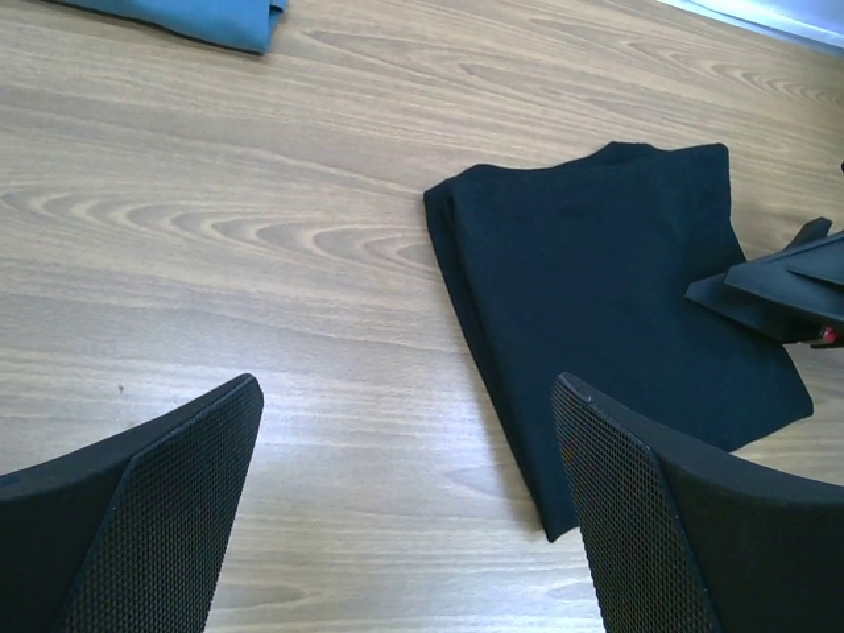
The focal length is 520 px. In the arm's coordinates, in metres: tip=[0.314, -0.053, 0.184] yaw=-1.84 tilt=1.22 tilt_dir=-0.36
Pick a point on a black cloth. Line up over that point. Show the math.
Black cloth: at (570, 263)
Going straight down, the gripper lands at: (343, 440)
Offset right in the image ≈ 0.156 m
Offset up in the image ≈ 0.127 m
Image right, in the arm's axes = (cos(yaw), sin(yaw)) = (cos(-1.84), sin(-1.84)) = (-0.266, -0.964)
Image up, in the arm's axes = (-sin(yaw), cos(yaw)) = (0.964, -0.266)
Move = offset right × image right + offset up × image up = 0.156 × (-0.266, -0.964) + 0.127 × (0.964, -0.266) = (0.081, -0.184) m
New position = tip + move = (0.314, -0.053) + (0.081, -0.184) = (0.395, -0.237) m
Length of the move = √(0.081² + (-0.184)²) = 0.201 m
Already lined up (within 0.02 m)? 0.201 ≥ 0.02, so no
